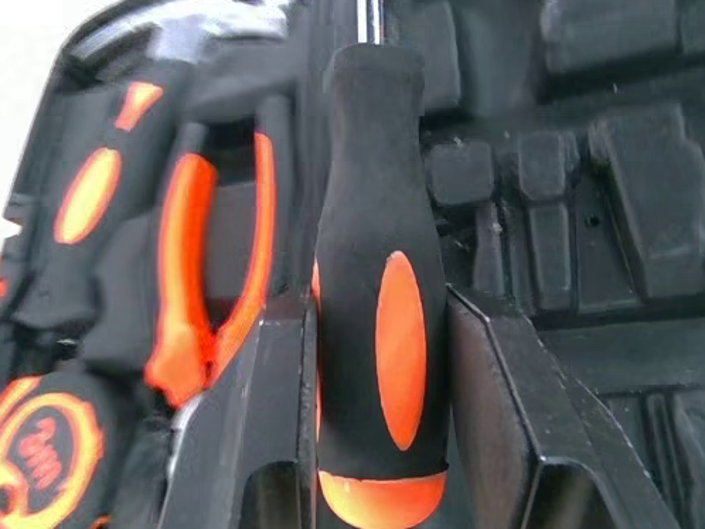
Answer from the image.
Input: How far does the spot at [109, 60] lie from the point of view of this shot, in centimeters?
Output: 24.5 centimeters
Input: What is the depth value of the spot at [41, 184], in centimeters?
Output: 22.2 centimeters
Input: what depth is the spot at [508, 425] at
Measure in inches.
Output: 2.5 inches
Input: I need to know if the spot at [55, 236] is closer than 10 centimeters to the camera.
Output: no
